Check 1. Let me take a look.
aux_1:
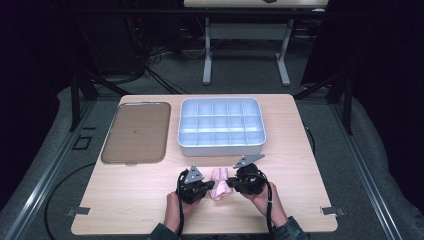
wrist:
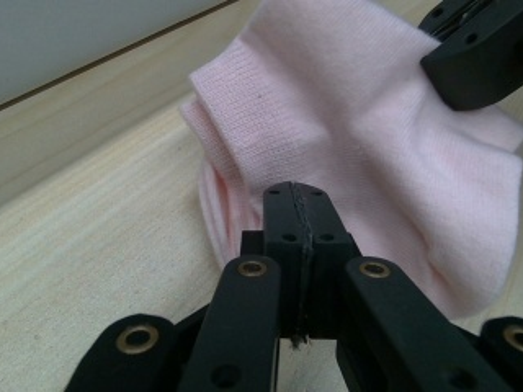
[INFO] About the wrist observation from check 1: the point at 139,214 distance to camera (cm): 12
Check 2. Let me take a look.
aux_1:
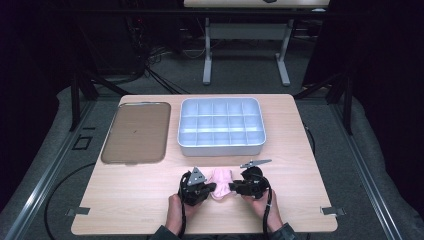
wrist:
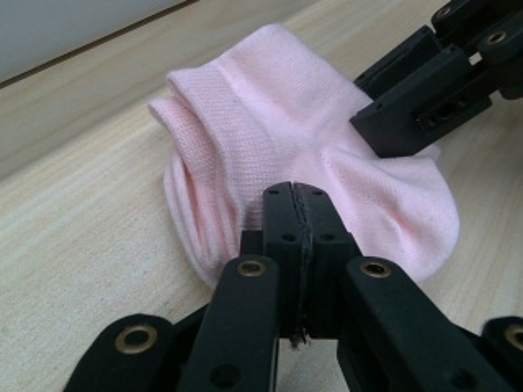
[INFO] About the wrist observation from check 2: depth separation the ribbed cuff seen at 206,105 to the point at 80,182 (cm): 2
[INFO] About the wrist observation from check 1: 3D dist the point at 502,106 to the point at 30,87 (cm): 22
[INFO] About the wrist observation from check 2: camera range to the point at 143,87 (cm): 15
